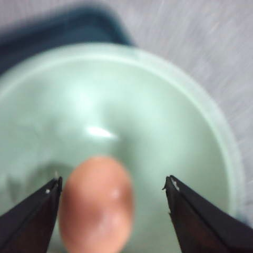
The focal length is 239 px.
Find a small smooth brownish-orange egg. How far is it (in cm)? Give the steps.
Location: (96, 205)
Edges: (59, 204), (133, 204)
Apparent size = 133 − 59 = 74 px
Actual size ≈ 3.6 cm
Depth = focal length × actual size ÷ apparent size = 239 × 3.6 ÷ 74 = 11.6 cm
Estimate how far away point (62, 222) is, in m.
0.113
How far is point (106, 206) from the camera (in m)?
0.110
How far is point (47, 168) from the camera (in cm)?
16.2
